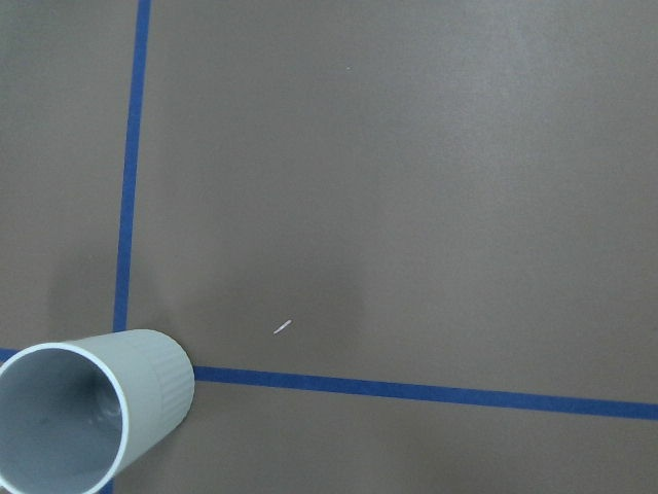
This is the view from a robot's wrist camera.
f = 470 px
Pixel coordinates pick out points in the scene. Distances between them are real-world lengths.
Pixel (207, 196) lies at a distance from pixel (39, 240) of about 13.5 centimeters.
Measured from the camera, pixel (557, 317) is 31.0 centimeters away.
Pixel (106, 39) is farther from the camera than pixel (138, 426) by 11.1 centimeters.
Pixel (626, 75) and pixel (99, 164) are 37.7 centimeters apart.
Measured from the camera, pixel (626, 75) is 31.5 centimeters away.
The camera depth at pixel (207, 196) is 34.4 centimeters.
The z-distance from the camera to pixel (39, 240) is 35.8 centimeters.
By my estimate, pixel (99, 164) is 35.6 centimeters from the camera.
